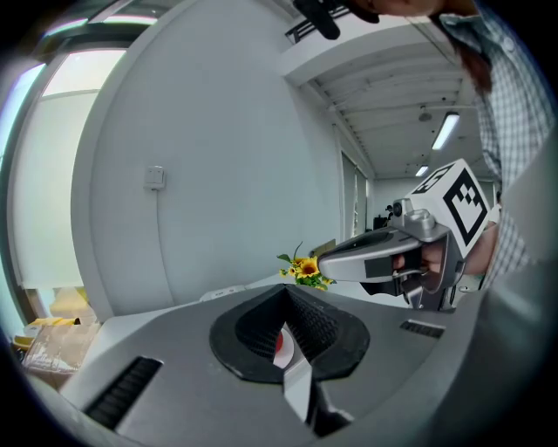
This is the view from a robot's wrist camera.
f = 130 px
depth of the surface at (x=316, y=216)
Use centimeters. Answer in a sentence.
The depth is 125.7 centimetres.

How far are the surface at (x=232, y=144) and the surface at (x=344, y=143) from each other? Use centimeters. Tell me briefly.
Estimated: 228.9 centimetres.

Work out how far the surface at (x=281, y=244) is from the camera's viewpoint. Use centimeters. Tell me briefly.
90.5 centimetres or so.

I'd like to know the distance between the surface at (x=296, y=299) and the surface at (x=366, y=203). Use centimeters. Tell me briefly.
Around 487.8 centimetres, point to point.

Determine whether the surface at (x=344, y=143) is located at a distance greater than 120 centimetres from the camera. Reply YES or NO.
YES.

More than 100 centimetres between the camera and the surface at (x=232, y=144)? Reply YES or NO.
NO.

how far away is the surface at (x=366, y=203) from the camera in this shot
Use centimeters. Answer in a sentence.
It's 398.1 centimetres away.

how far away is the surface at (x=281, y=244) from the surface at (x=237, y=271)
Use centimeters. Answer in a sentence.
It comes to 35.0 centimetres.

